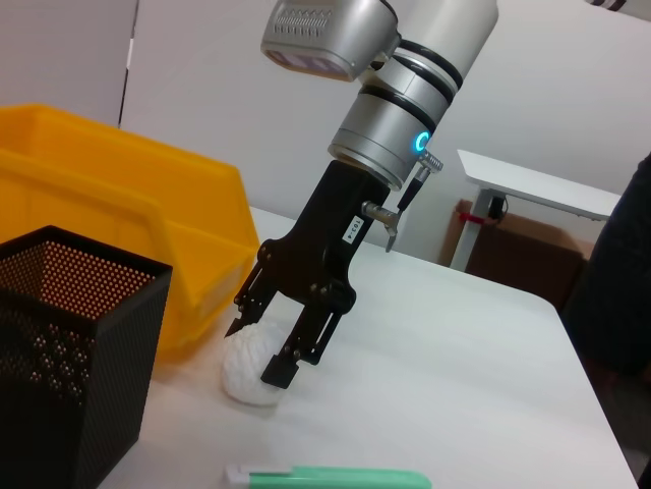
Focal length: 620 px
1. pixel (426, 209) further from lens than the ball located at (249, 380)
Yes.
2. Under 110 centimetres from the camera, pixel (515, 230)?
No.
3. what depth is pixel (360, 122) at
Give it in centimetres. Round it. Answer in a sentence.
Pixel (360, 122) lies at roughly 41 centimetres from the camera.
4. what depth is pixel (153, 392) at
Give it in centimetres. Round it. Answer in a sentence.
The distance between the lens and pixel (153, 392) is 40 centimetres.
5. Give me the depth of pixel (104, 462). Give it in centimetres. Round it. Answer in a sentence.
Looking through the camera, pixel (104, 462) is about 31 centimetres away.
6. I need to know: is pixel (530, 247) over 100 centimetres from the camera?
Yes.
